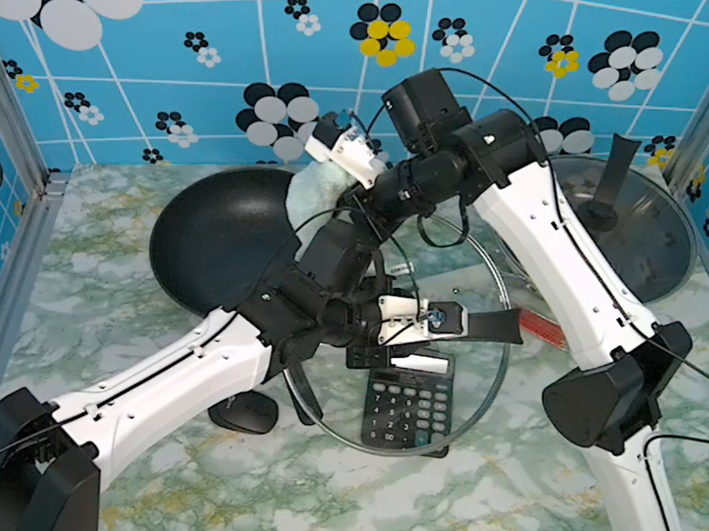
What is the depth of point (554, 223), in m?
0.578
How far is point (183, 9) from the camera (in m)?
1.011
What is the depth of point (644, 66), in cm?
108.6
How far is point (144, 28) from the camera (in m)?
1.034
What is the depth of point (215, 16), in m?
1.027
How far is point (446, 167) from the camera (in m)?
0.604
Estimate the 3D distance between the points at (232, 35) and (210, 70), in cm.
7.3
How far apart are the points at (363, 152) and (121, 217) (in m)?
0.598
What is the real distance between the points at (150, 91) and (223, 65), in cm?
14.0
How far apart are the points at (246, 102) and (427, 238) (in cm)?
53.8
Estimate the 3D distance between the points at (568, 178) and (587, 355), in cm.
72.9
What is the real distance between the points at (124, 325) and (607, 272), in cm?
72.1
